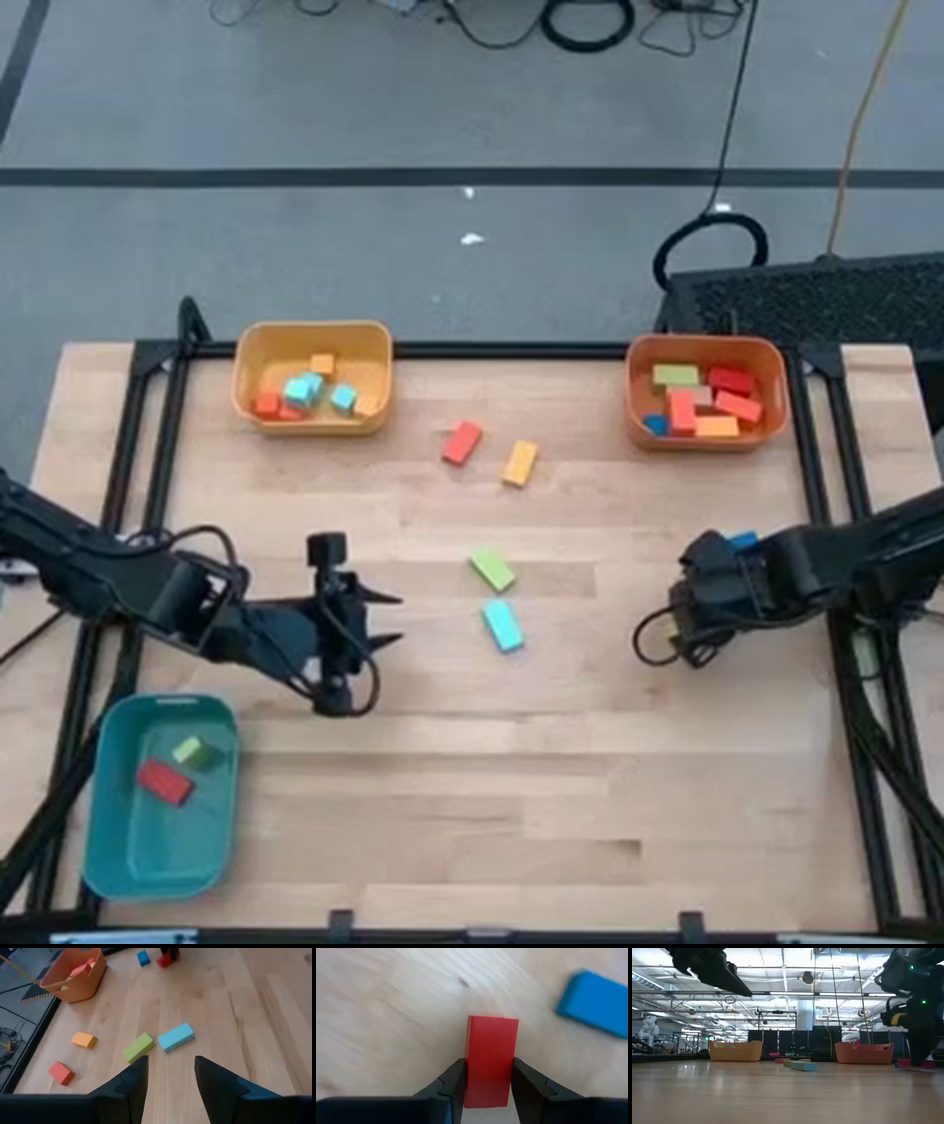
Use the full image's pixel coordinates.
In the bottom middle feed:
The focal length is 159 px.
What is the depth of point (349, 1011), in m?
0.114
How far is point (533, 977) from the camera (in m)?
0.110
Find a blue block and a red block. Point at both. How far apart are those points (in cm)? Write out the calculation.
Blue block: pixel (598, 1001), depth ≈ 10.0 cm
Red block: pixel (491, 1061), depth ≈ 10.3 cm
Gap across the image ≈ 7.8 cm
Depth gap = 10.3 - 10.0 = 0.3 cm
Straight-line distance = sqrt(gap across the image^2 + depth gap^2) = sqrt(7.8^2 + 0.3^2) = 7.8 cm
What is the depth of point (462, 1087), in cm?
8.4
